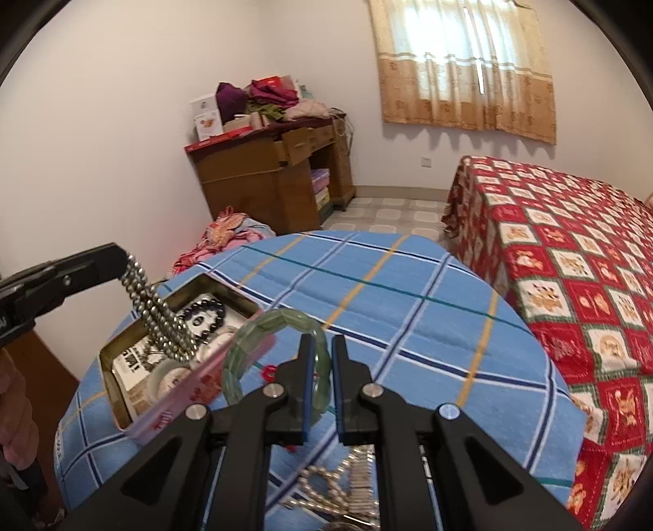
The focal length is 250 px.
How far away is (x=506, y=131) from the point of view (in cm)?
122.3

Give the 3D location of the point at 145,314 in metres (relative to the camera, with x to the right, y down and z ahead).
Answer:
(-0.103, 0.021, 0.122)

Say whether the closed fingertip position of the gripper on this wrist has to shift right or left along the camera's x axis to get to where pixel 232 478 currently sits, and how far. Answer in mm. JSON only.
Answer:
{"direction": "left", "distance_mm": 21}

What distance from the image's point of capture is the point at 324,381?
0.110 metres

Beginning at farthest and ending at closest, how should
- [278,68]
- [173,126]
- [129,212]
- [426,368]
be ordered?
[278,68] > [173,126] > [129,212] > [426,368]

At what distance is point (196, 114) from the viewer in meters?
1.009

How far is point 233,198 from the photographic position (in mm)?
1289

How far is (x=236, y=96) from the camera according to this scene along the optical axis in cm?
106.0

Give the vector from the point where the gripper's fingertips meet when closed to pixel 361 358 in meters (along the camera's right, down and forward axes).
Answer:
(0.039, 0.039, 0.097)

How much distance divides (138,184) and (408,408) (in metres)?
1.363

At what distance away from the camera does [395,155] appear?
1867 mm

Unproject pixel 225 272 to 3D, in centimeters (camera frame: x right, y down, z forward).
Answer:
(-15.1, -1.0, 38.6)

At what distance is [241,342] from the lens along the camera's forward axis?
12.7 cm

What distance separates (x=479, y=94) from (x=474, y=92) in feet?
0.151

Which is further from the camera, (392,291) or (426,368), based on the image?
(392,291)

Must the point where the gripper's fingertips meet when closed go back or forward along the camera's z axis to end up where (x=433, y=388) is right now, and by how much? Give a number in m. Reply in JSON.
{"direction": "forward", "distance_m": 0.052}

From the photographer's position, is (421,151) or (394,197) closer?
(421,151)

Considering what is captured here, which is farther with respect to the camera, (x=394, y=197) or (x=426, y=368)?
(x=394, y=197)

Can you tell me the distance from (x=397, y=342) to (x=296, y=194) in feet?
3.861

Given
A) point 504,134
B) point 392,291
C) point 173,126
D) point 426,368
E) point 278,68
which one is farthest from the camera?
point 278,68

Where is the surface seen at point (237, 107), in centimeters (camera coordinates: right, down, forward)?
(-46.4, -97.2, 112.6)

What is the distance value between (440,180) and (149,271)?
221.5cm

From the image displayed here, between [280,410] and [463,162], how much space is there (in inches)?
49.75

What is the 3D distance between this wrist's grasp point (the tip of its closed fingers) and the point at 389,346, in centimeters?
12.2

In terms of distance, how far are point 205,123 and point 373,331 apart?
1.379 m

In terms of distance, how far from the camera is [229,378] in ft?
0.379

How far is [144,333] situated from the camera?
0.275m
